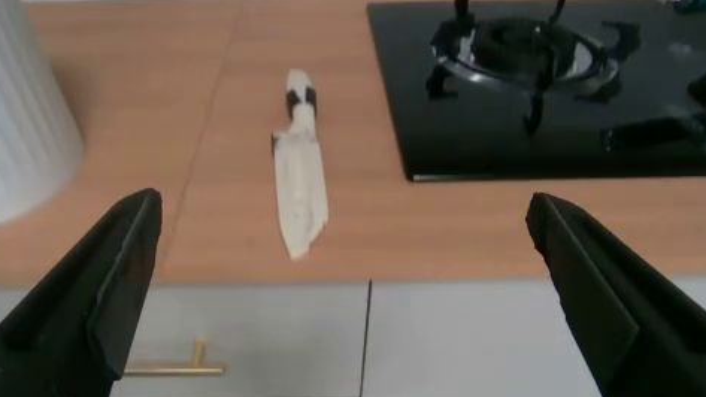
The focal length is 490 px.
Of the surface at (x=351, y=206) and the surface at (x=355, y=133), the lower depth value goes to the surface at (x=351, y=206).
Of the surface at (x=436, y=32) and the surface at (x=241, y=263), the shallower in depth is the surface at (x=241, y=263).
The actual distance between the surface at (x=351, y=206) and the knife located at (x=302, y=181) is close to 1.8 inches.
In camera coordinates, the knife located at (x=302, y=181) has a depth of 15.8 inches.
